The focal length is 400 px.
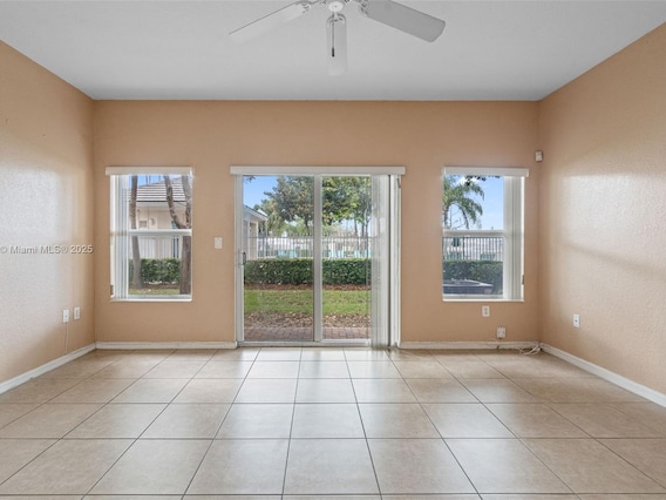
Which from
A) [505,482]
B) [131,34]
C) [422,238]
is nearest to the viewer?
[505,482]

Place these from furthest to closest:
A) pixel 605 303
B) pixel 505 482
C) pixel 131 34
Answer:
pixel 605 303 → pixel 131 34 → pixel 505 482

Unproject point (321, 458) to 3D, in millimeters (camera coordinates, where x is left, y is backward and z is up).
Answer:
(62, -2107, -1109)

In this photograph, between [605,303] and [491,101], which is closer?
[605,303]

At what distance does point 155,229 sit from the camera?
430 cm

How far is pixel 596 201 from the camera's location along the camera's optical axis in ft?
11.7

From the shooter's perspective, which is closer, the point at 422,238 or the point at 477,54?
the point at 477,54

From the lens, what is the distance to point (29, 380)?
3203 mm

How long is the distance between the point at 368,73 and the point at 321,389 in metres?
2.78

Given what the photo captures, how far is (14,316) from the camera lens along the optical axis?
3080mm

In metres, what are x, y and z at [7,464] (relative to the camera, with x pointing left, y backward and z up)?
(1.70, -1.99, -1.11)

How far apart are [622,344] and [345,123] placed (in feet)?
10.6

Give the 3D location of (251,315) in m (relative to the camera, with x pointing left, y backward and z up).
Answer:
(0.91, -4.38, -0.73)

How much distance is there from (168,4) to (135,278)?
112 inches

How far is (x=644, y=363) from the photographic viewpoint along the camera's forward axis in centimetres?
308

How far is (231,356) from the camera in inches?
157

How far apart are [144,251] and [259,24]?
306 centimetres

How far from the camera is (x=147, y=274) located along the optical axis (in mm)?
4312

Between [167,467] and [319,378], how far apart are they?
5.06 ft

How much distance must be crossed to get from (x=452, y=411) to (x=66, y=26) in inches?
152

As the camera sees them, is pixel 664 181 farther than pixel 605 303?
No

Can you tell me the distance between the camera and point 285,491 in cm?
183

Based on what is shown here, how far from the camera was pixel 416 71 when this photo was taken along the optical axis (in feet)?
11.8
